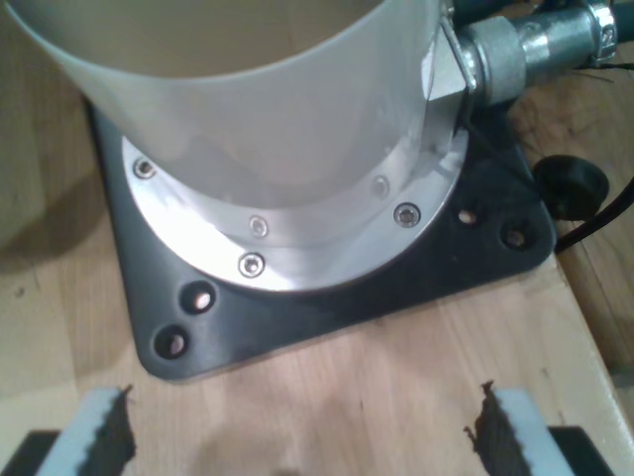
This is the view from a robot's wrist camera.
Query: Checking: how far is the black plate at (x=327, y=308) from my camera right now in meters? Roughly is fine.
Result: about 0.20 m
Query: Checking: how far is the surface at (x=27, y=73) from my camera right now in meters? Roughly is fine.
Result: about 0.25 m
Query: Checking: how far is the surface at (x=276, y=403) from my camera right now in meters? Roughly is fine.
Result: about 0.20 m
Query: Checking: how far is the surface at (x=338, y=168) from my camera right now in meters? Roughly is fine.
Result: about 0.15 m
Query: Checking: how far is the surface at (x=605, y=457) from my camera right now in meters? Roughly is fine.
Result: about 0.19 m
Query: Checking: how far is the surface at (x=392, y=178) from my camera right now in meters? Roughly is fine.
Result: about 0.19 m
Query: How far from the camera would you say the surface at (x=195, y=158) is in meters? Roughly is fine.
Result: about 0.13 m
